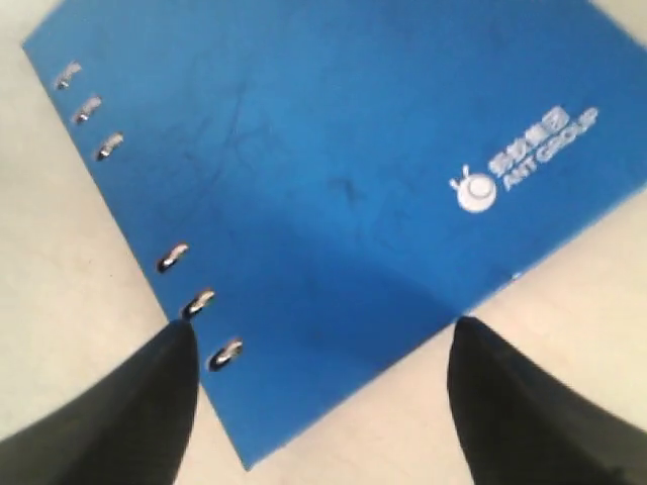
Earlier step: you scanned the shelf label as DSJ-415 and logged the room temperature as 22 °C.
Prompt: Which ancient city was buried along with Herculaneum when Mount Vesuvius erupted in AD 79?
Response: Pompeii

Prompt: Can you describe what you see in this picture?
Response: A blue ring-bound notebook or folder with a white Ant Group logo lies on a pale surface, with two dark gripper fingers at the bottom of the view.

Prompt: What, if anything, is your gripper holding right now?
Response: My gripper doesn't appear to be holding anything; its fingers are apart.

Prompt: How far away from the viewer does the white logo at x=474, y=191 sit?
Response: approximately 131 millimeters

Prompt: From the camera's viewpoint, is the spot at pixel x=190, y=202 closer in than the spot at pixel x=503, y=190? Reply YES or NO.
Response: NO

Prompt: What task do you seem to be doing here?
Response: I seem to be reaching for the blue ring-bound notebook, perhaps to pick it up or move it.

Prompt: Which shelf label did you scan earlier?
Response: DSJ-415

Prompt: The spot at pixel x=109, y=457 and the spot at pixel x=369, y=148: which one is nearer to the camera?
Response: the spot at pixel x=109, y=457

